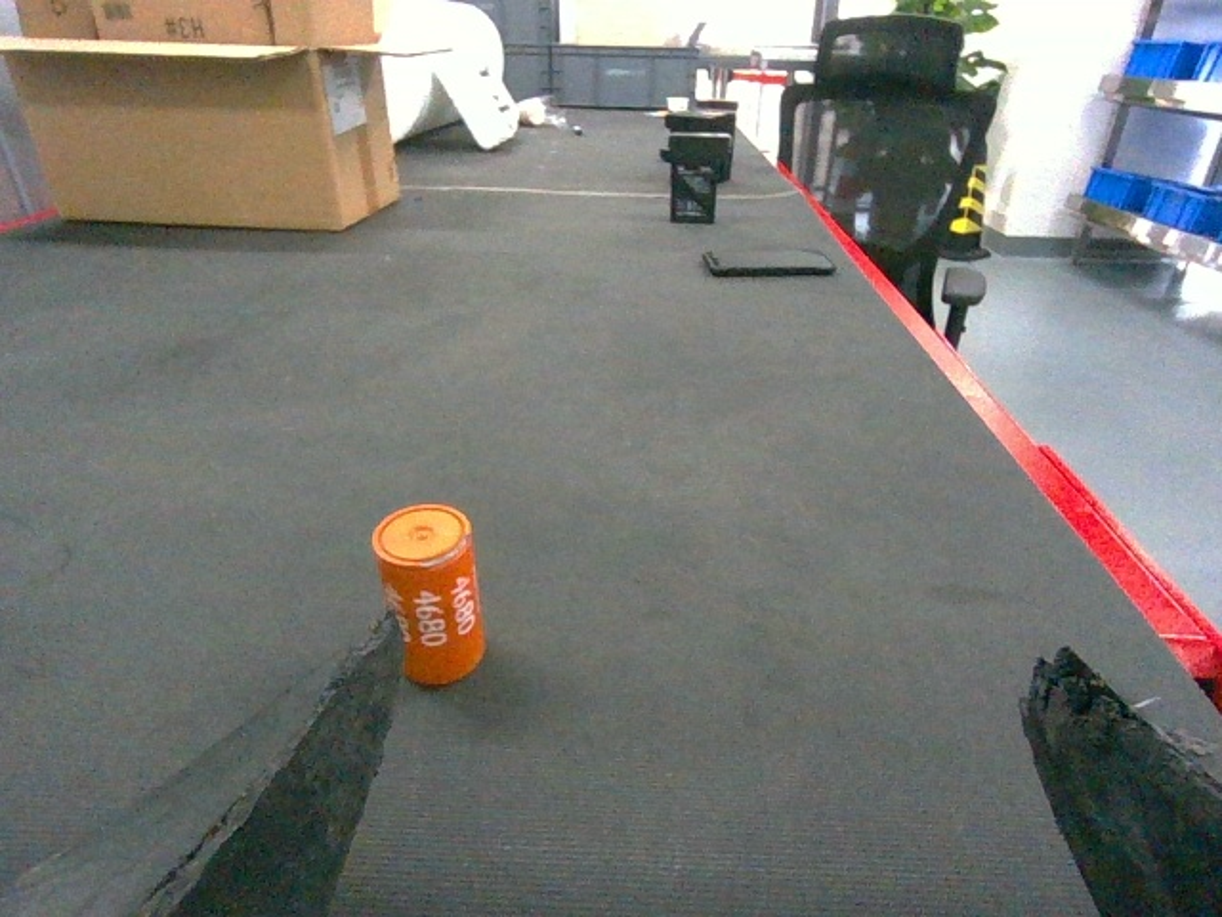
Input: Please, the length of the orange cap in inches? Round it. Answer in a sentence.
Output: It's about 4 in long.
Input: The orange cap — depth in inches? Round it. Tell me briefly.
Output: 14 in.
